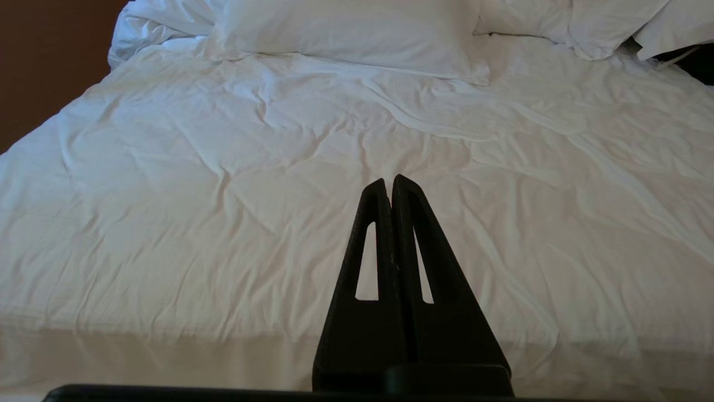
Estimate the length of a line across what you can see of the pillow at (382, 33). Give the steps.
Real size ~ 73.9 cm
Edge pixels: (219, 19), (471, 42)
Apparent size = sqrt((471 - 219)**2 + (42 - 19)**2) = 253 px
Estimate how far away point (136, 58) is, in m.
1.078
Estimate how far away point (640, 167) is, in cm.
63.1
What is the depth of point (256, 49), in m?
1.038
